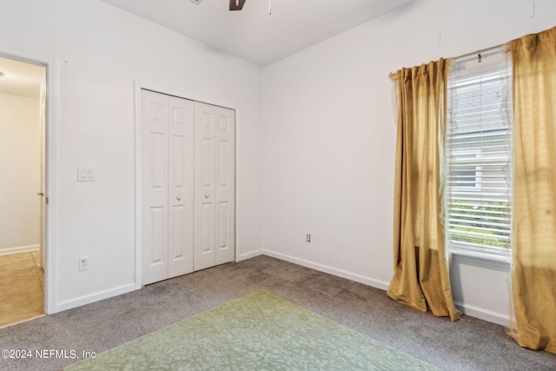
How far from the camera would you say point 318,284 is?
9.40 feet

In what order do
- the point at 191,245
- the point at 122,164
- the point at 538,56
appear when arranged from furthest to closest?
1. the point at 191,245
2. the point at 122,164
3. the point at 538,56

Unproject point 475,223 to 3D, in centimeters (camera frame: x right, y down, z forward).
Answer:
(163, 32, 216)

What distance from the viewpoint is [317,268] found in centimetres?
333

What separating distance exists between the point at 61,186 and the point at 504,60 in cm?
375

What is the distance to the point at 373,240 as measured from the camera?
2.81 meters

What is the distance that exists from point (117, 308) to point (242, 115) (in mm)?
2698

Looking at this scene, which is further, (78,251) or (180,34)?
(180,34)

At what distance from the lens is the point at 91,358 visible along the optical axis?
65.1 inches

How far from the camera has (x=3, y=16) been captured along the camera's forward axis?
2031 millimetres

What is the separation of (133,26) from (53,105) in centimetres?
113

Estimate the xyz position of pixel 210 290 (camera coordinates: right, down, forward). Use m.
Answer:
(-0.69, 1.08, 2.69)

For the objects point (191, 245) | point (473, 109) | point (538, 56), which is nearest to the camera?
point (538, 56)

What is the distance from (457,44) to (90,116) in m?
3.32

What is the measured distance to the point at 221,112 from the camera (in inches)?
138

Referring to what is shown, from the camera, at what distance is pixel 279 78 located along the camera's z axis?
3779mm

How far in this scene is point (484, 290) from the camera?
2.12 meters

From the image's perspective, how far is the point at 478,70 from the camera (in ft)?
7.02

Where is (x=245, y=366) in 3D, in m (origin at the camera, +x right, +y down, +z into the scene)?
(-0.20, 1.09, 1.58)

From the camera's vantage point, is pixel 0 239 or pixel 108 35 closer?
pixel 108 35

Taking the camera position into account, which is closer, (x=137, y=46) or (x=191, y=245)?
(x=137, y=46)

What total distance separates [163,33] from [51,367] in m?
3.08

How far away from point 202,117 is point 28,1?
1.72m
